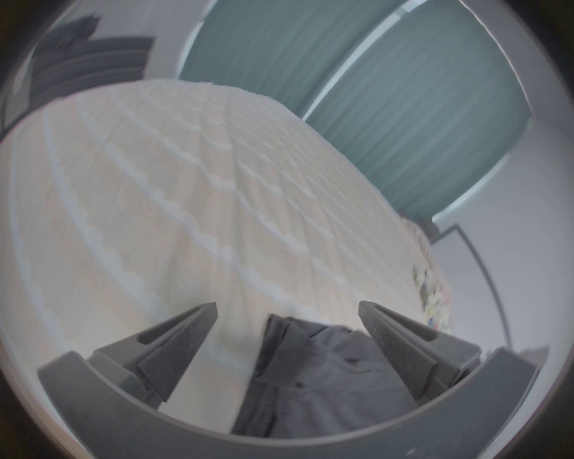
**does pixel x=271, y=163 sit further than 5 inches away from the lens**
yes

**Check which of pixel x=405, y=270 and pixel x=364, y=235 is farther from the camera.**
pixel x=405, y=270

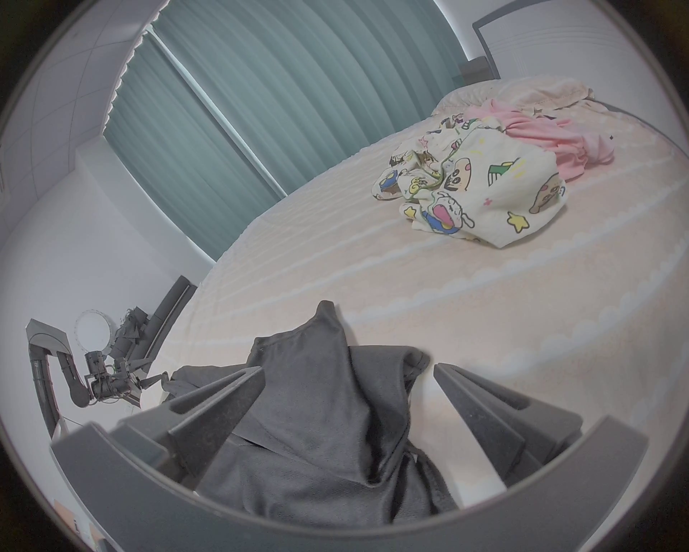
**does pixel x=258, y=223 sit further than 30 inches away from the lens**
yes

**Check which of pixel x=345, y=104 and pixel x=211, y=233 is farther from the camera.**
pixel x=211, y=233

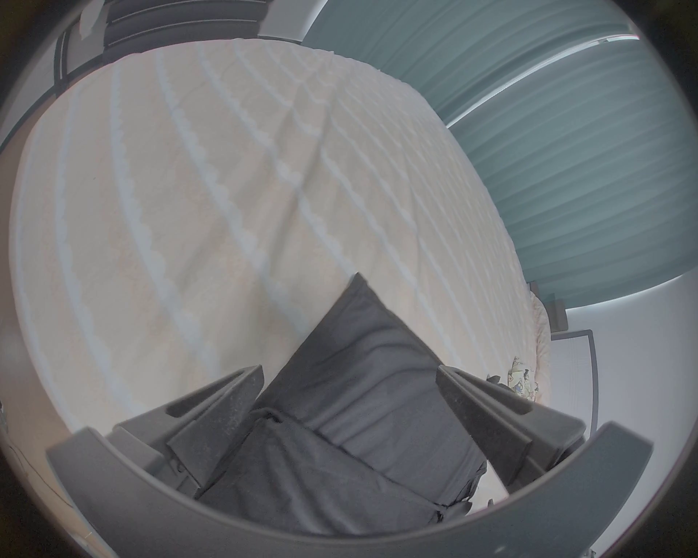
**does pixel x=479, y=364 sit further than 5 inches away from the lens**
yes

**Check which of pixel x=384, y=197 and pixel x=348, y=348 is farther from the camera.**
pixel x=384, y=197

